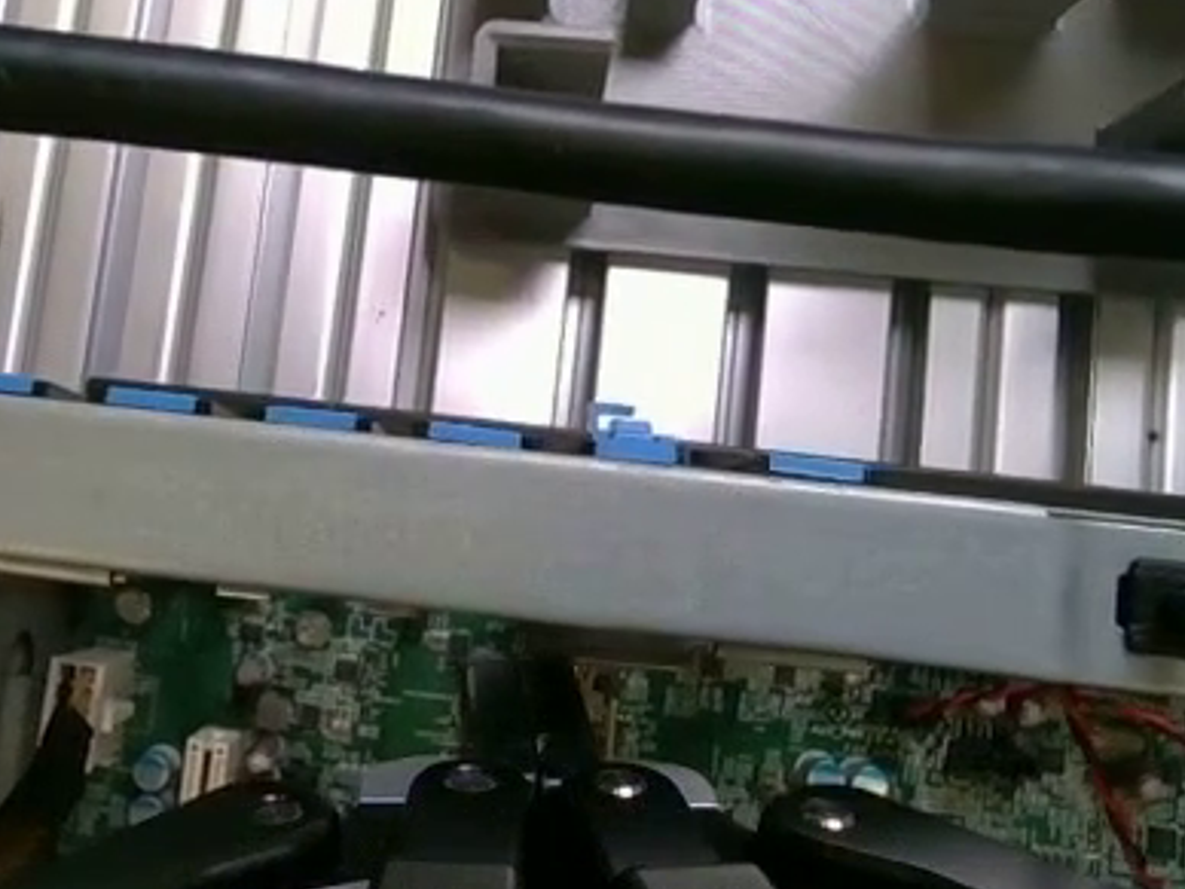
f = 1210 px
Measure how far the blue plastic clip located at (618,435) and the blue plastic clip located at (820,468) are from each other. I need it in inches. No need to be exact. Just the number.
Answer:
1
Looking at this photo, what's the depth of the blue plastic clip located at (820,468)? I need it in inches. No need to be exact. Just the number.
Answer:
6
